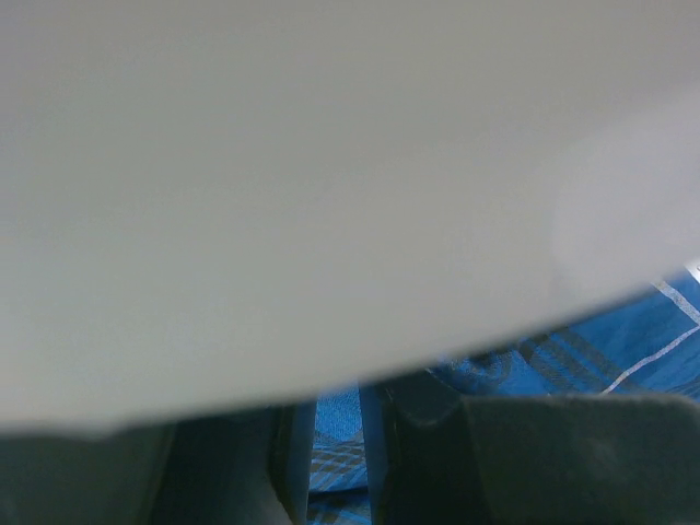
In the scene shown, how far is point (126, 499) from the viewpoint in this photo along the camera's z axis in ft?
0.09

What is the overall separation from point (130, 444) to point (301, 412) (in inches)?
2.03

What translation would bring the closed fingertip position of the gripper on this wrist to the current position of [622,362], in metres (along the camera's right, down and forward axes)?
(0.129, 0.025, 0.042)

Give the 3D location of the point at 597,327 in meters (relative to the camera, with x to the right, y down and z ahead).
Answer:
(0.106, 0.025, 0.175)

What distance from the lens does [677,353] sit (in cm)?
19.3

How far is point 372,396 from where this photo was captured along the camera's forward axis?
7.8 cm

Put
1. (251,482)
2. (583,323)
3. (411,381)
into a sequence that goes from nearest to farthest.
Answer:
1. (251,482)
2. (411,381)
3. (583,323)

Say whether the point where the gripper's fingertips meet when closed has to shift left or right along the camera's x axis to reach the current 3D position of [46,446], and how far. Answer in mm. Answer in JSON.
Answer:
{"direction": "left", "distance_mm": 20}

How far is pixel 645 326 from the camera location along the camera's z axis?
0.18 metres

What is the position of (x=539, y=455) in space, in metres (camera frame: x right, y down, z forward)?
(0.014, 0.013, 0.030)

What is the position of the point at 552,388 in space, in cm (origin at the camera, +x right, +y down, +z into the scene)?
(9.8, 5.7, 19.7)

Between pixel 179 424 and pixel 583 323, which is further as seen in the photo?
pixel 583 323

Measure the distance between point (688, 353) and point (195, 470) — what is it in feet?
0.77

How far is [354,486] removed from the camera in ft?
0.71

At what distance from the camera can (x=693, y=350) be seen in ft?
0.63

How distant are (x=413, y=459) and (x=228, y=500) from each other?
0.02 meters

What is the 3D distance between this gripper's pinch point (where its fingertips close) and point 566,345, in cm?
10.3

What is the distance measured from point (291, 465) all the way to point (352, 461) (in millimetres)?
147

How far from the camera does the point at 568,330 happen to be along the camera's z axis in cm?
17.5

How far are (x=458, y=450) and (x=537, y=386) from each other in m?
0.18

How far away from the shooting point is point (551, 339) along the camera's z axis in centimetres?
17.7

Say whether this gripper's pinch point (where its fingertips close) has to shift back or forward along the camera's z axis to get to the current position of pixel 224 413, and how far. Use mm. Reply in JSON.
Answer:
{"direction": "back", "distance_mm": 109}

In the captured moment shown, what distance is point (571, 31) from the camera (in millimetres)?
108

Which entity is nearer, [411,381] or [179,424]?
[179,424]

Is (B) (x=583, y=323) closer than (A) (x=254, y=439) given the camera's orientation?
No

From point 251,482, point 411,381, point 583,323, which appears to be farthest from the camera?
point 583,323
